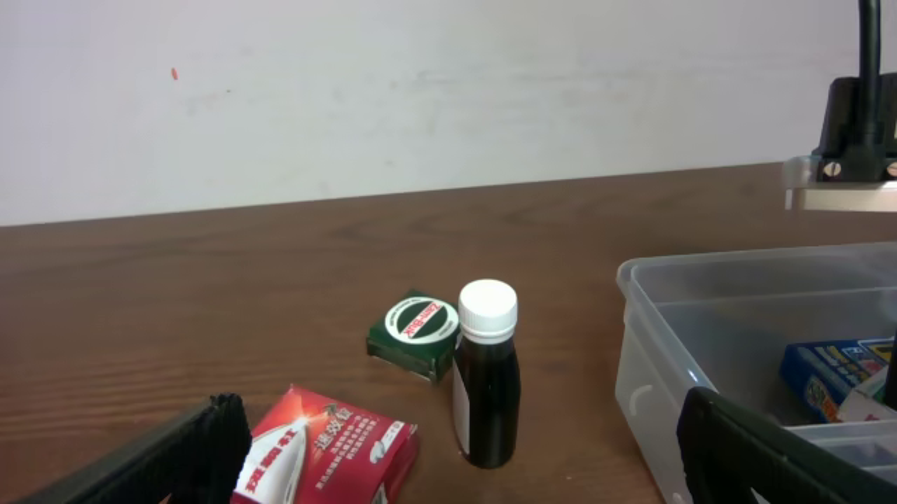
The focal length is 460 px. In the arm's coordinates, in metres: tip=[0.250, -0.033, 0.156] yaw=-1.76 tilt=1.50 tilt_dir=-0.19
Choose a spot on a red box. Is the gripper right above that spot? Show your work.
Red box: at (331, 455)
Where the gripper would land: below the picture
Gap right in the picture: about -0.064 m
Gap up in the picture: about 0.088 m
Picture right, in the arm's axes = (cos(yaw), sin(yaw)) = (cos(-1.76), sin(-1.76)) = (-0.188, -0.982)
Picture up, in the arm's axes = (-sin(yaw), cos(yaw)) = (0.982, -0.188)
Move = gap right * picture right + gap up * picture up = -0.064 * (-0.188, -0.982) + 0.088 * (0.982, -0.188) = (0.098, 0.046) m
Target = tip + move = (0.250, -0.033) + (0.098, 0.046) = (0.348, 0.013) m
Distance to move = sqrt(0.098^2 + 0.046^2) = 0.108 m
Lined up (within 0.02 m)? 0.108 >= 0.02, so no
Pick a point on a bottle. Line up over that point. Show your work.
Bottle: at (487, 371)
Where the gripper would land: below the picture
Gap right in the picture: about 0.018 m
Gap up in the picture: about 0.106 m
Picture right, in the arm's axes = (cos(yaw), sin(yaw)) = (cos(-1.76), sin(-1.76)) = (-0.188, -0.982)
Picture up, in the arm's axes = (-sin(yaw), cos(yaw)) = (0.982, -0.188)
Move = gap right * picture right + gap up * picture up = 0.018 * (-0.188, -0.982) + 0.106 * (0.982, -0.188) = (0.101, -0.038) m
Target = tip + move = (0.250, -0.033) + (0.101, -0.038) = (0.351, -0.071) m
Distance to move = sqrt(0.101^2 + (-0.038)^2) = 0.108 m
Lined up before the move (within 0.02 m)? 0.108 >= 0.02, so no
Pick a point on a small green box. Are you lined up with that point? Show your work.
Small green box: at (412, 336)
Where the gripper would land: below the picture
Gap right in the picture: about -0.029 m
Gap up in the picture: about 0.193 m
Picture right, in the arm's axes = (cos(yaw), sin(yaw)) = (cos(-1.76), sin(-1.76)) = (-0.188, -0.982)
Picture up, in the arm's axes = (-sin(yaw), cos(yaw)) = (0.982, -0.188)
Move = gap right * picture right + gap up * picture up = -0.029 * (-0.188, -0.982) + 0.193 * (0.982, -0.188) = (0.195, -0.008) m
Target = tip + move = (0.250, -0.033) + (0.195, -0.008) = (0.445, -0.041) m
Distance to move = sqrt(0.195^2 + (-0.008)^2) = 0.195 m
Lined up (within 0.02 m)? 0.195 >= 0.02, so no
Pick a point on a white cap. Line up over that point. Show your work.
White cap: at (487, 303)
Where the gripper would land: below the picture
Gap right in the picture: about 0.017 m
Gap up in the picture: about 0.116 m
Picture right, in the arm's axes = (cos(yaw), sin(yaw)) = (cos(-1.76), sin(-1.76)) = (-0.188, -0.982)
Picture up, in the arm's axes = (-sin(yaw), cos(yaw)) = (0.982, -0.188)
Move = gap right * picture right + gap up * picture up = 0.017 * (-0.188, -0.982) + 0.116 * (0.982, -0.188) = (0.111, -0.039) m
Target = tip + move = (0.250, -0.033) + (0.111, -0.039) = (0.361, -0.072) m
Distance to move = sqrt(0.111^2 + (-0.039)^2) = 0.118 m
Lined up before the move (within 0.02 m)? 0.118 >= 0.02, so no
